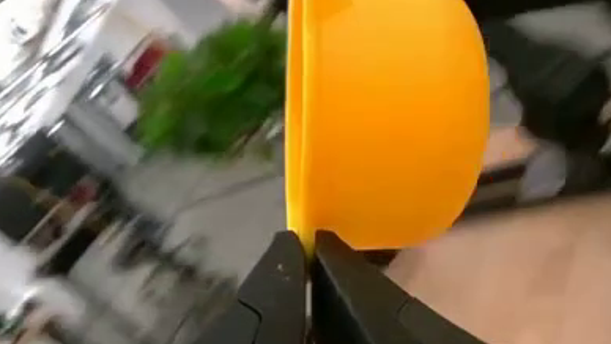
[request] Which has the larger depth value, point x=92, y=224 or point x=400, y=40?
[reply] Point x=92, y=224
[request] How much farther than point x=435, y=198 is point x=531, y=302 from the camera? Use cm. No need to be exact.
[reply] 43 centimetres
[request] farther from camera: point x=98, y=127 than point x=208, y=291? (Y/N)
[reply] Y
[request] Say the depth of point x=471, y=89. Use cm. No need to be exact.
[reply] 11 centimetres
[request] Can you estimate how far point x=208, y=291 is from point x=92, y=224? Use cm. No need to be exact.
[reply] 82 centimetres
